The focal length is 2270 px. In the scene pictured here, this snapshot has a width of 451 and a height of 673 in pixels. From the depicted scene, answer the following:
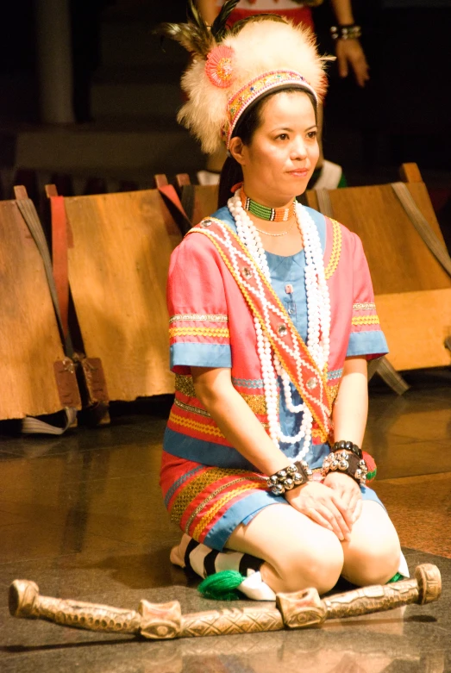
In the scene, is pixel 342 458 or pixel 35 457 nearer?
pixel 342 458

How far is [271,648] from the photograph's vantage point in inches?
163

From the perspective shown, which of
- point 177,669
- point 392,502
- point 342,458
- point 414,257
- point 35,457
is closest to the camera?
point 177,669

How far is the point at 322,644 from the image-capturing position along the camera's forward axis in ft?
13.7

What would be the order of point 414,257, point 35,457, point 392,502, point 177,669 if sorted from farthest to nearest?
point 414,257 > point 35,457 > point 392,502 > point 177,669

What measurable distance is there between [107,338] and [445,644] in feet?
13.1

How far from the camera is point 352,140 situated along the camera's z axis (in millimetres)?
14164

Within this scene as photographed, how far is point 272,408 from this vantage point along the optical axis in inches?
191

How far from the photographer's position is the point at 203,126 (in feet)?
16.5

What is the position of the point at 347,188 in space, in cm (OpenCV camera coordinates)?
(48, -59, 903)

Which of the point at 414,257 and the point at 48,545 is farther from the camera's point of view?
the point at 414,257

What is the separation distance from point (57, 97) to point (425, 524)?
8.72 m

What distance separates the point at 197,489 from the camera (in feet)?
16.0

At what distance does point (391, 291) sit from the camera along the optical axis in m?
8.89

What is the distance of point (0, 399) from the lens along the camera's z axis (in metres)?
7.62

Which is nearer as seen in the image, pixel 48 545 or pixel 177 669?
pixel 177 669

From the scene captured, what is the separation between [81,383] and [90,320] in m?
0.22

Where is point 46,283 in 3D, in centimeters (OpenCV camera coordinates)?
(-63, -19, 801)

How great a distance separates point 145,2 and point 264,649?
11.0 meters

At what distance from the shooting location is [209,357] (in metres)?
4.72

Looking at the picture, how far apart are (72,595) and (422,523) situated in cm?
123

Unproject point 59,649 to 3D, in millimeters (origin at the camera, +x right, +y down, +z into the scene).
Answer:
(-301, 569, 4125)

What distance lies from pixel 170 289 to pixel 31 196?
582cm
